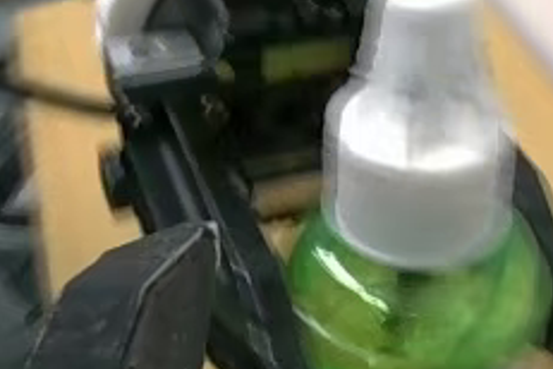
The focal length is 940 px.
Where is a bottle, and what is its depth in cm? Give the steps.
Location: (420, 276)
Edges: (295, 245), (511, 189)
Size in pixels = sqrt((511 - 295)^2 + (245 - 189)^2) = 223 px
Physical size ≈ 3.5 cm
Distance from the camera = focal length * physical size / size in pixels = 940 * 3.5 / 223 = 14.8 cm
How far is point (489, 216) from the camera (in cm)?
14.1
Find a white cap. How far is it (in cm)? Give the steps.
Location: (420, 149)
Edges: (329, 118), (501, 118)
Size in pixels = 501 - 329 = 172 px
Physical size ≈ 2.5 cm
Distance from the camera = focal length * physical size / size in pixels = 940 * 2.5 / 172 = 13.7 cm
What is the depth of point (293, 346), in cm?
14.4
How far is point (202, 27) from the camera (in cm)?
18.7
